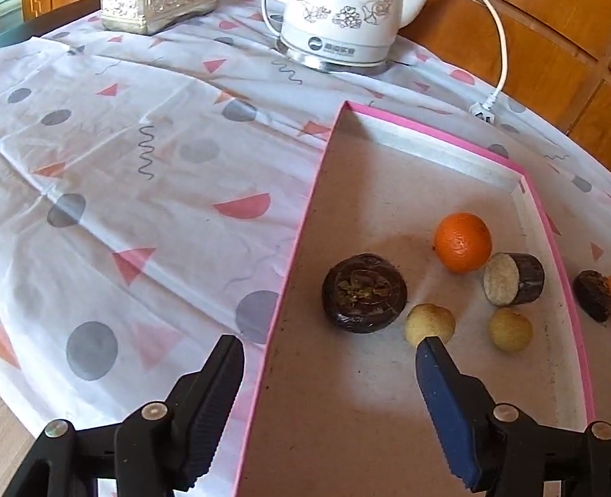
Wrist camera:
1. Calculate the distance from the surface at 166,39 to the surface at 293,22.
About 175 millimetres
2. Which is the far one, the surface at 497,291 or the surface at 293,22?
The surface at 293,22
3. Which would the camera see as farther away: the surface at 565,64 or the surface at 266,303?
The surface at 565,64
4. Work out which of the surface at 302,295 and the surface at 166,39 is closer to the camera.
The surface at 302,295
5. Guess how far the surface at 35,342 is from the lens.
About 146 millimetres
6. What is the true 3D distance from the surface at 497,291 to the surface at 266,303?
About 145 millimetres
